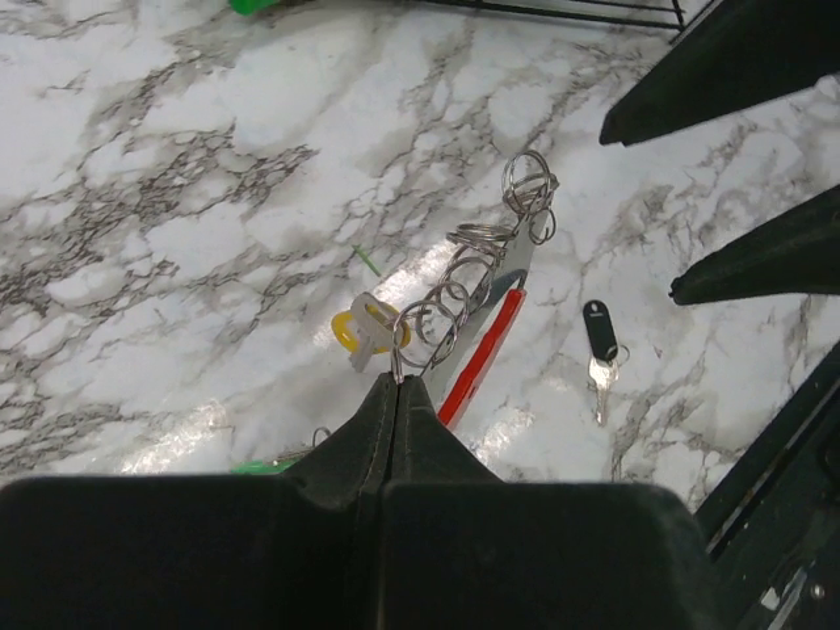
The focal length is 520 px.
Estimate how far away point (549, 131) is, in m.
0.42
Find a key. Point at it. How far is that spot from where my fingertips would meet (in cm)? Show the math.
Where the fingertips would meet: pixel (401, 386), depth ~ 14.9 cm
Key: pixel (601, 373), depth ~ 38.6 cm
Ahead = object depth - fingertip depth = 38.6 - 14.9 = 23.7 cm
Right of the fingertips ~ 14.0 cm
Down from the fingertips ~ 2.0 cm
Straight-line distance = sqrt(ahead**2 + right**2 + down**2) = sqrt(23.7**2 + 14.0**2 + 2.0**2) = 27.6 cm
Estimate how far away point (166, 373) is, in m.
0.30
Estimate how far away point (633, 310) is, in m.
0.41
